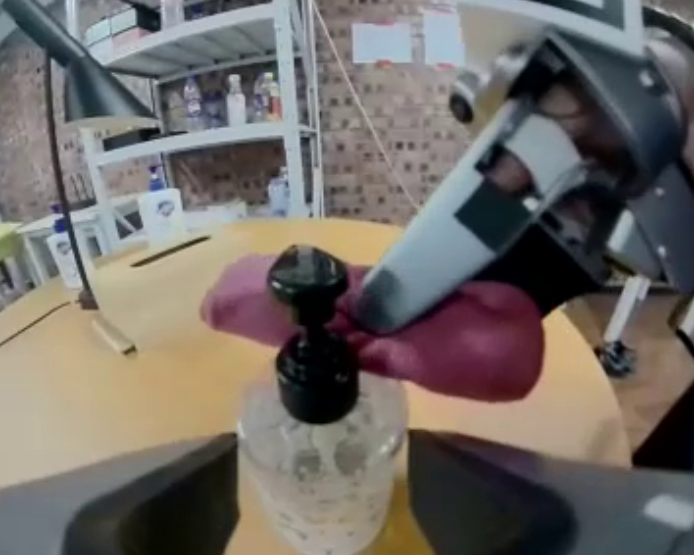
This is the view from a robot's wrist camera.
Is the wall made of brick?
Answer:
Yes
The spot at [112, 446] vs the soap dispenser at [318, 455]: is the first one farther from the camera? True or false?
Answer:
true
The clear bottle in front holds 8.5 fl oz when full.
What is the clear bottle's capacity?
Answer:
8.5 fl oz
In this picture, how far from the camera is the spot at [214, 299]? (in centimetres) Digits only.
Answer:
11.3
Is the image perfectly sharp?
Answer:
No, somewhat soft and blurry
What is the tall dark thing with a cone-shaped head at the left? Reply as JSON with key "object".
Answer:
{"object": "lamp"}
